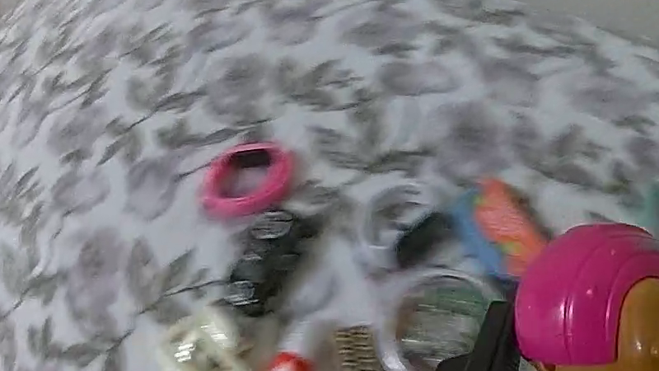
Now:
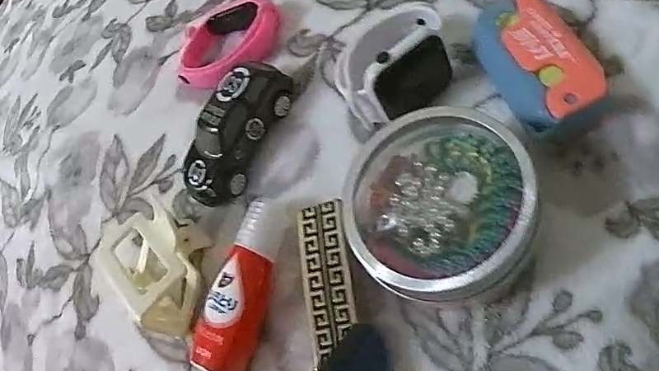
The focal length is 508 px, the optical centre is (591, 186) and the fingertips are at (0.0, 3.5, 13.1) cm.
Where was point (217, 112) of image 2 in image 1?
[259, 247]
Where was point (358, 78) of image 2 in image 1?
[374, 236]
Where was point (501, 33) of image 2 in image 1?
[473, 212]
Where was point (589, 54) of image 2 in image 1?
[533, 227]
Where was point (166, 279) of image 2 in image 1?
out of view
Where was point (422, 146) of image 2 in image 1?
[426, 292]
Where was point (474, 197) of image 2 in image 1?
[466, 329]
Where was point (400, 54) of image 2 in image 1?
[407, 226]
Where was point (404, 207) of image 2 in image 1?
[420, 334]
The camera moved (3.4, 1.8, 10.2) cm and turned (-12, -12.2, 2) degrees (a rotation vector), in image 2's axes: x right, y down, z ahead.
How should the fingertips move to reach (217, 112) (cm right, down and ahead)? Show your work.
Match in image 1: (259, 247)
Lens distortion: too large to triangulate
Depth by eye ≈ 18.0 cm
Right of the camera ≈ -16.7 cm
Down from the camera ≈ -3.3 cm
Offset = (right, down, depth) - fingertips = (-16.7, -3.3, 18.0) - (0.0, 3.5, 13.1) = (-16.7, -6.8, 4.9) cm
Would the fingertips close on that exact spot? no
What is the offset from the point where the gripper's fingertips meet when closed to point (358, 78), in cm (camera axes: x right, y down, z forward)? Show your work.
Match in image 1: (374, 236)
Lens distortion: large, but it mostly cancels out here
Without the rotation = (374, 236) rotated by (12, 12.2, -2) degrees = (493, 134)
Shift in x = 493 - 358 = 135 px
Pixels from centre = 493 - 591 = -98 px
Depth = (focal length × move right - pixels from centre × move ahead) / shift = (508 × 3.4 - (-98) × 10.2) / 135 = (1727.2 - (-999.6)) / 135 = 2726.8 / 135 = 20.2 cm
Right of the camera ≈ -10.2 cm
Down from the camera ≈ -4.7 cm
Offset = (right, down, depth) - fingertips = (-10.2, -4.7, 20.2) - (0.0, 3.5, 13.1) = (-10.2, -8.2, 7.1) cm
Would the fingertips close on that exact spot? no
